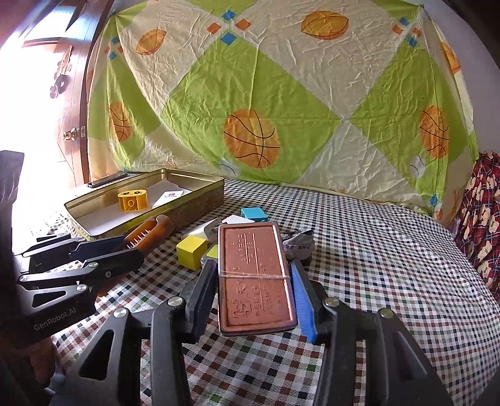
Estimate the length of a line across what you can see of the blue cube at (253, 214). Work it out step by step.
Real size ~ 3.7 cm
Endpoints: (241, 214), (266, 214)
Size in the image = 266 - 241 = 25 px
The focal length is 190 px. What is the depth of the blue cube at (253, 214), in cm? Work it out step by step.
Depth = focal length * real size / size in the image = 190 * 3.7 / 25 = 28.1 cm
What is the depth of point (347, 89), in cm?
36.5
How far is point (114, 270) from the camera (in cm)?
11.0
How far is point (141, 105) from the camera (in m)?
0.505
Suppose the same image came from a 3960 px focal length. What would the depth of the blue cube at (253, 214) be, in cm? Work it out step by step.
Depth = focal length * real size / size in the image = 3960 * 3.7 / 25 = 586.1 cm
